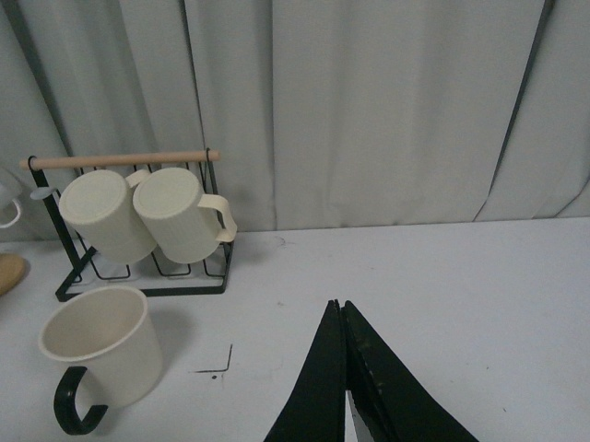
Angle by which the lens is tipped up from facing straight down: 59 degrees
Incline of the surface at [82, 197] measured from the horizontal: 30 degrees
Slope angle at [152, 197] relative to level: 25 degrees
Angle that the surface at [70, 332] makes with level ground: 74 degrees
